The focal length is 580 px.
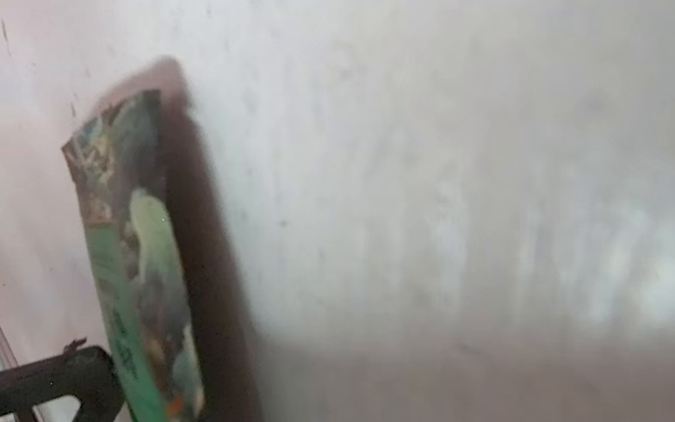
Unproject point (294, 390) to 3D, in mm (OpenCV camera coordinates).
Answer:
(-7, 25, 89)

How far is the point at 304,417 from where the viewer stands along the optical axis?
89 millimetres

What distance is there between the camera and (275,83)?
69 mm

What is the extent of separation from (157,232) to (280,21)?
0.141 feet

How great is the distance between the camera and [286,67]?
0.219 ft

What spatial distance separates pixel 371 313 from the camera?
0.070 metres

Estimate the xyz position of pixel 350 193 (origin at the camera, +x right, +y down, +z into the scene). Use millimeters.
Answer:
(1, -2, 66)

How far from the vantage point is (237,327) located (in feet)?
0.321

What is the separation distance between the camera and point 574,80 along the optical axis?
45 mm

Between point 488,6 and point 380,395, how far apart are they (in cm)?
4.5

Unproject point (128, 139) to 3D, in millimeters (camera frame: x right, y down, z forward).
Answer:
(-35, -11, 91)

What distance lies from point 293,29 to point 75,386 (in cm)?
13.0

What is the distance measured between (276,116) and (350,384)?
33 millimetres

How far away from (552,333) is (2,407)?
0.154m

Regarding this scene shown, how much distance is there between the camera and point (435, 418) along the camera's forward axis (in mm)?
68

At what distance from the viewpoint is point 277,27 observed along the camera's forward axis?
0.215ft

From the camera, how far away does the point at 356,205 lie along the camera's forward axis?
0.066 meters
